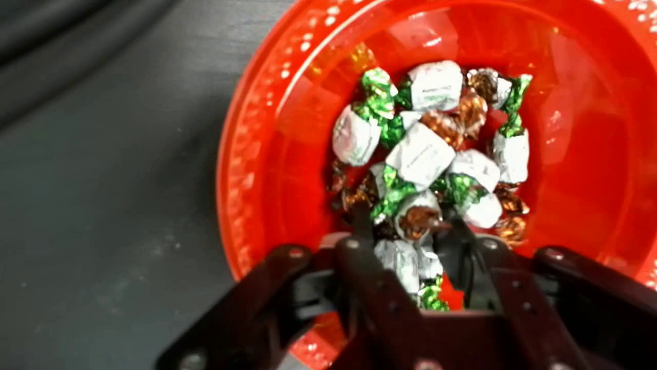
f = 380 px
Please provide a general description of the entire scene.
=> A red dish holding a pile of small wrapped pieces, which resemble candies in white, green and brown wrappers, rests on a dark surface. The black jaws of a gripper extend into view from the bottom of the image, over the dish and close to the pile.
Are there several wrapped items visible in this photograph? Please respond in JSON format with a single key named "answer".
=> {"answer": "yes"}
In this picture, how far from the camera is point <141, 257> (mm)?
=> 152 mm
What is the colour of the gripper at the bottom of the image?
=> Black
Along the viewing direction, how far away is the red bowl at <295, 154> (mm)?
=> 148 mm
